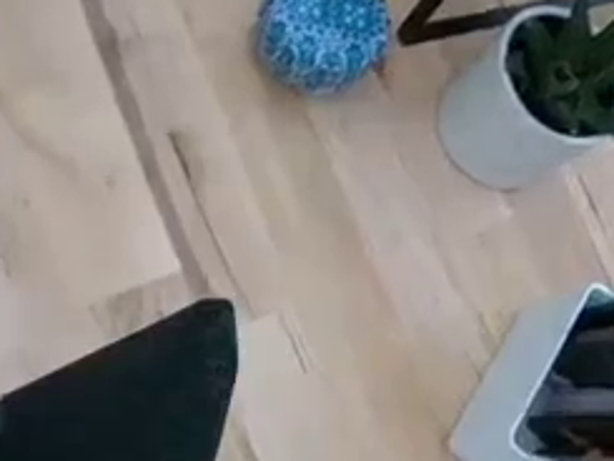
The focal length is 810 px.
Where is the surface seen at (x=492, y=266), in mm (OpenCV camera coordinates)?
(99, 19, 425)

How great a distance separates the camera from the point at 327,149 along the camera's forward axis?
415mm

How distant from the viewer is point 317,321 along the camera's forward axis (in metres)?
0.390

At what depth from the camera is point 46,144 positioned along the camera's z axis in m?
0.376

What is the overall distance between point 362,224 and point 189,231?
0.276 feet

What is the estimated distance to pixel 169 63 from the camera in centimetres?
40.2

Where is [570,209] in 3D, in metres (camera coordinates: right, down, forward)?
(0.151, -0.012, 0.449)

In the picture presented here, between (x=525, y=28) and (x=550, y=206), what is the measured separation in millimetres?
115

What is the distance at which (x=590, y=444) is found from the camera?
0.353 metres

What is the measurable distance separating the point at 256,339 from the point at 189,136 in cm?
10.0

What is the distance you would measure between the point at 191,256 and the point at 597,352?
184 mm

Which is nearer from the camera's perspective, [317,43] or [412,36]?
[317,43]

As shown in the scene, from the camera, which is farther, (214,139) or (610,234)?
(610,234)

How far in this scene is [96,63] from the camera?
392mm

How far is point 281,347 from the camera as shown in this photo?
0.382 m

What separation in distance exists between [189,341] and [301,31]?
0.998ft

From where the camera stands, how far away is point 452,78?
0.447 m

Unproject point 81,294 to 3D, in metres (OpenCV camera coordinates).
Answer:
(-0.092, 0.026, 0.364)

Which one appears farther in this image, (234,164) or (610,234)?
(610,234)

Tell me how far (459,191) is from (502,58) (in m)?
0.086

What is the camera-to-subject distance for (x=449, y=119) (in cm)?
42.1
